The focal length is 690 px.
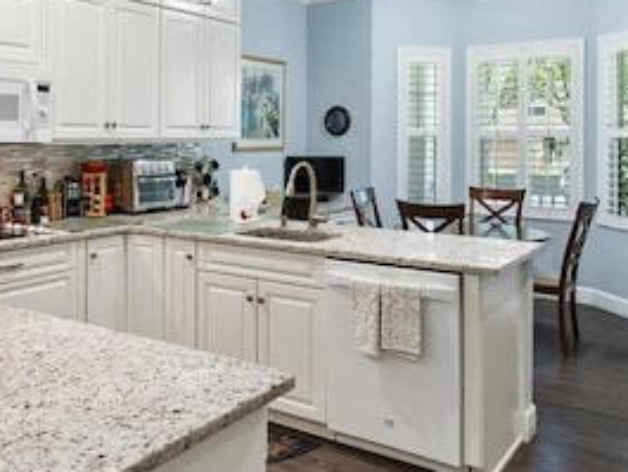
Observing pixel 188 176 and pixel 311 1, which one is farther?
pixel 311 1

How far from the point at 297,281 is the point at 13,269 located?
4.34 feet

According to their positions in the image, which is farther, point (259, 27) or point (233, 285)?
point (259, 27)

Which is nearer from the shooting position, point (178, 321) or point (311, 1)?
point (178, 321)

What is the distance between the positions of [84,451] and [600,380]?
12.7 ft

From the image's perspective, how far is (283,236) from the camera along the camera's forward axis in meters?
3.68

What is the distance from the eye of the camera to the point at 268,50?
19.8ft

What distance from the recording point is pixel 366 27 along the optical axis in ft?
20.5

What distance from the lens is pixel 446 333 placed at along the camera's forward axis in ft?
9.63

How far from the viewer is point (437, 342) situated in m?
2.96

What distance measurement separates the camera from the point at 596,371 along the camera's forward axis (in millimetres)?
4505

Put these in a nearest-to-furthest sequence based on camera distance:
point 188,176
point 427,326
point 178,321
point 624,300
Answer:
1. point 427,326
2. point 178,321
3. point 188,176
4. point 624,300

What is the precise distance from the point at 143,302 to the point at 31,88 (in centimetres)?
129

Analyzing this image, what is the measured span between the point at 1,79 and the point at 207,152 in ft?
7.38

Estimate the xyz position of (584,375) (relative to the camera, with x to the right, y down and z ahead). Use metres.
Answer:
(1.55, 0.78, 4.41)

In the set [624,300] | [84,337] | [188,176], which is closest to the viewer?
[84,337]

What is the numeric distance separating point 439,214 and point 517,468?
192 cm

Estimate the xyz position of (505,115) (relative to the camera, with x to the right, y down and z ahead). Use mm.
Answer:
(1700, -1116, 6365)

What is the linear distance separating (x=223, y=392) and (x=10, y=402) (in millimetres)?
375

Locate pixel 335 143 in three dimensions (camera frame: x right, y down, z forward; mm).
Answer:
(178, -888, 6513)

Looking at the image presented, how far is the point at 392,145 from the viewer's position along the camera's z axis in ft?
21.1

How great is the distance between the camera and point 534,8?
241 inches

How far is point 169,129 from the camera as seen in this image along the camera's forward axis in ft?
14.3
